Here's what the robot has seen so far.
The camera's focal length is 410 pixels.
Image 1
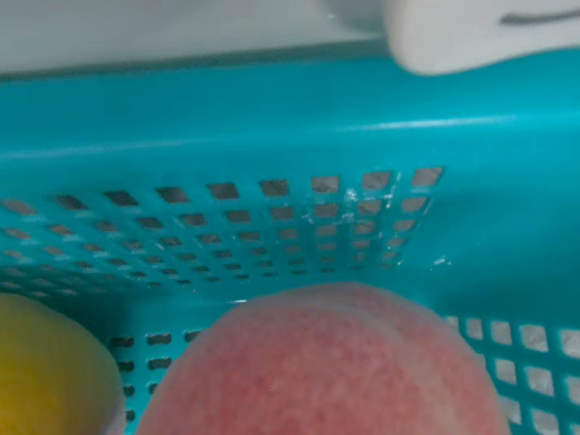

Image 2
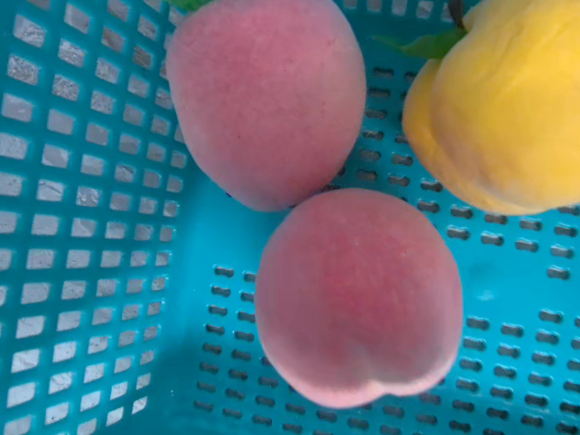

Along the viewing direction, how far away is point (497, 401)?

0.169 metres

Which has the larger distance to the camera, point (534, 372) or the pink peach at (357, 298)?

point (534, 372)

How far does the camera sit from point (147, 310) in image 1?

0.167 metres

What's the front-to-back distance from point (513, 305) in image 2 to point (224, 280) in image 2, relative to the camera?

0.028 metres

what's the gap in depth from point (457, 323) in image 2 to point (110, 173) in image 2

0.035 metres

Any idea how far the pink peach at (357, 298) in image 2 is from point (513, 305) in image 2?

0.099 metres

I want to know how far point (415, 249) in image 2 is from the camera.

0.123 metres

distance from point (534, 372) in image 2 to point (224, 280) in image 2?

0.147 metres

